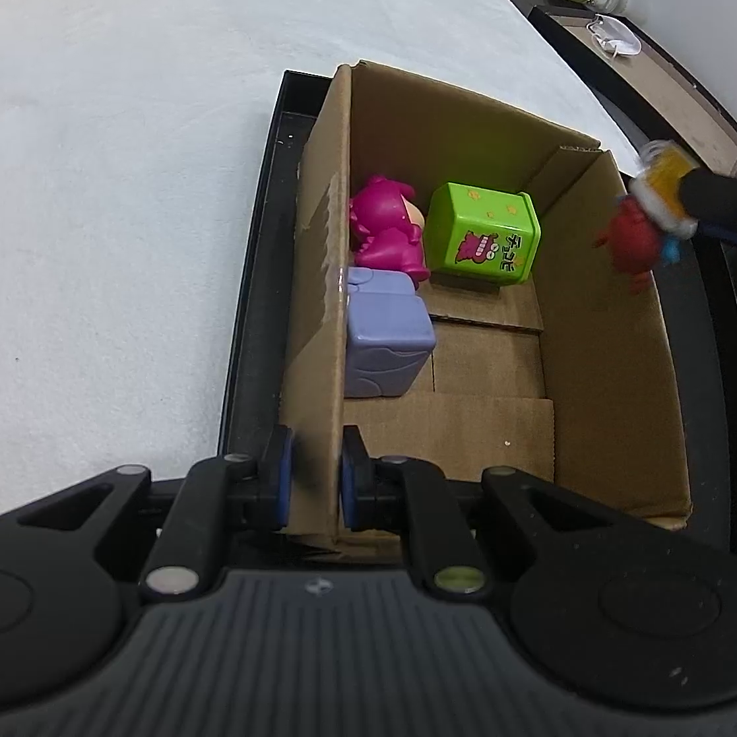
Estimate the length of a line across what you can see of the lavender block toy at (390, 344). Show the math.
Actual size ≈ 5.9 cm
Edges: (389, 396), (392, 271)
Size in the image = √((392 - 389)² + (396 - 271)²) = 125 px
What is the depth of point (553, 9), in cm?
54.4
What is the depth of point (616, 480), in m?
0.19
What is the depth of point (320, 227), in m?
0.18
